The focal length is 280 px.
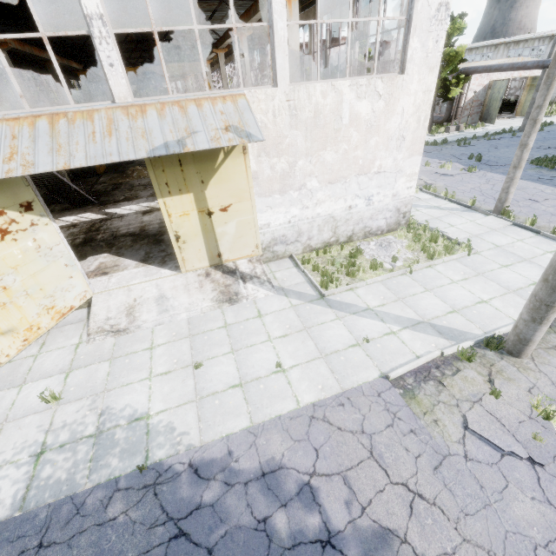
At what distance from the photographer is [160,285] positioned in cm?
916

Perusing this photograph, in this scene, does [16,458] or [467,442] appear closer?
[467,442]

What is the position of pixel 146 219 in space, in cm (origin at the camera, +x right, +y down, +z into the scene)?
(-666, -297, 1406)

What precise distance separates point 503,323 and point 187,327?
836 centimetres

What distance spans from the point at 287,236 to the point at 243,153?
10.5ft

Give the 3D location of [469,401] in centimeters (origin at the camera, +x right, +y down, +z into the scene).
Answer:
(379, 245, 550)

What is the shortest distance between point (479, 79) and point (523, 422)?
123ft

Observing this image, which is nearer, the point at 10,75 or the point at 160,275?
the point at 10,75

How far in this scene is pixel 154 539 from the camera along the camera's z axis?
4168 mm

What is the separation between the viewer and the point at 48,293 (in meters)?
7.55

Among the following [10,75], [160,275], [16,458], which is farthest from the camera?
[160,275]

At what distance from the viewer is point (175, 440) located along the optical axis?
5.35 metres

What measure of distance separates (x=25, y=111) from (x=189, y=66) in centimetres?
2098

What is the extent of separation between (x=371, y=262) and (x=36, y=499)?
960cm

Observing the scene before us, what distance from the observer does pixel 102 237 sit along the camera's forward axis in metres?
12.6

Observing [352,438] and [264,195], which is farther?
[264,195]

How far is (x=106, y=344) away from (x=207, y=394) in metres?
3.57

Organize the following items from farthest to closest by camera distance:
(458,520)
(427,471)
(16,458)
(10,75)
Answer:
1. (10,75)
2. (16,458)
3. (427,471)
4. (458,520)

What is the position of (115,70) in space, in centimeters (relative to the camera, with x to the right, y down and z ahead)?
(-372, -473, 635)

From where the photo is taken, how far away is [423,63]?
27.9 feet

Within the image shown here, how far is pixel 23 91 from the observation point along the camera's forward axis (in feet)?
48.4

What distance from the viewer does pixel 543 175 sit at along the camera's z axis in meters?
15.9

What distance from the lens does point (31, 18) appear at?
17.1 m
